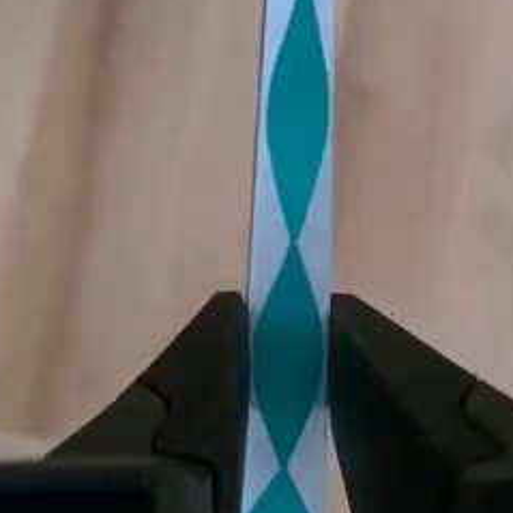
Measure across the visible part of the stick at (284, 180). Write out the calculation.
True size ≈ 1.1 cm
Opposite edges: (254, 179), (331, 182)
Apparent size = √((331 − 254)² + (182 − 179)²) = 77 px
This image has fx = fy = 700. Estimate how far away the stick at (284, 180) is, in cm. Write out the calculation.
Distance from the camera = focal length × true size / apparent size = 700 × 1.1 / 77 = 10.0 cm
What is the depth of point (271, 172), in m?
0.098
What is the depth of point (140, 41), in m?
0.225
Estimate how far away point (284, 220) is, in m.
0.098
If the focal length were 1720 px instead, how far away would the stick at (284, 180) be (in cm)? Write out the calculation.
Distance from the camera = focal length × true size / apparent size = 1720 × 1.1 / 77 = 24.6 cm
